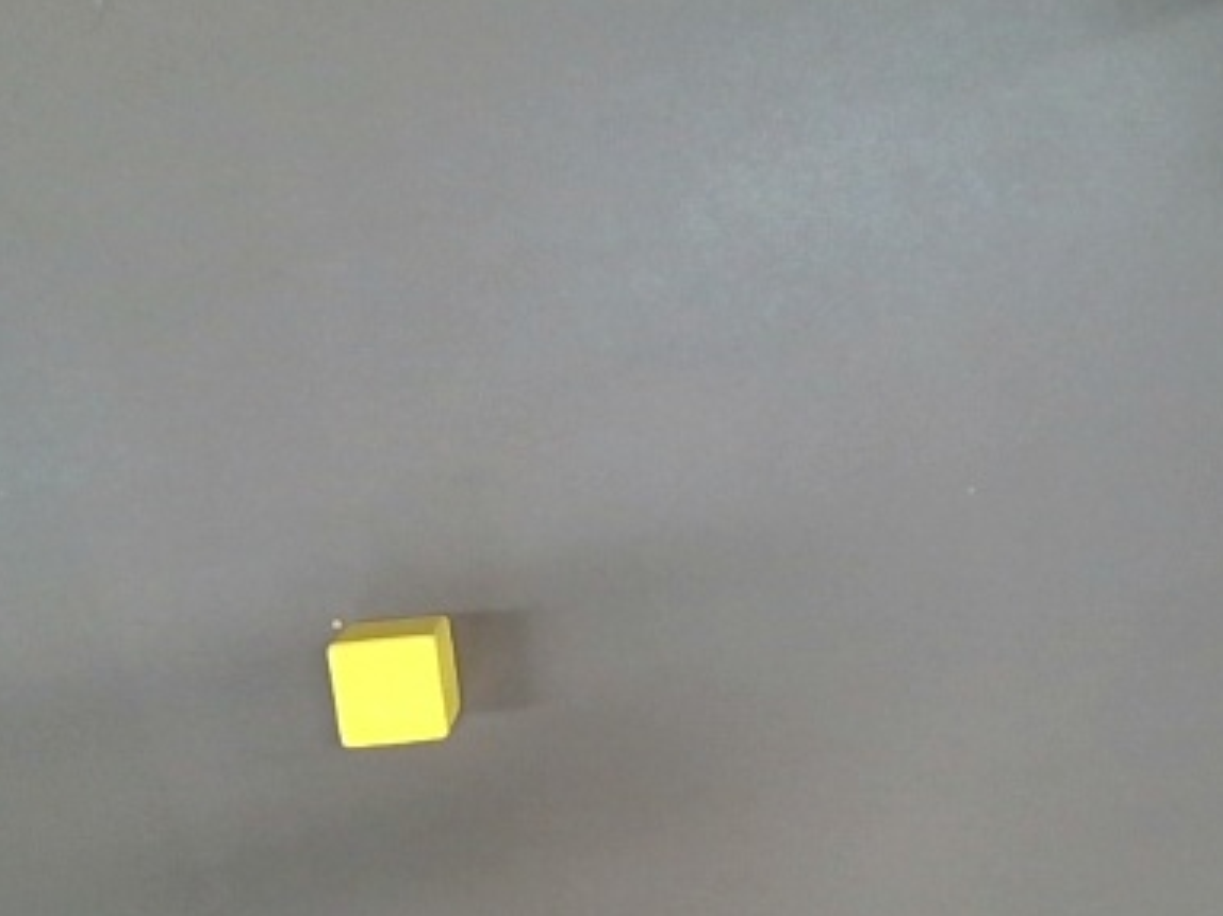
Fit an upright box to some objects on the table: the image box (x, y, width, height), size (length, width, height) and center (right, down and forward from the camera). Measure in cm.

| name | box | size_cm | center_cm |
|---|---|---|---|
| yellow cube | [329, 616, 131, 131] | [5.3, 5.1, 5.0] | [-9.7, 10.0, 57.4] |

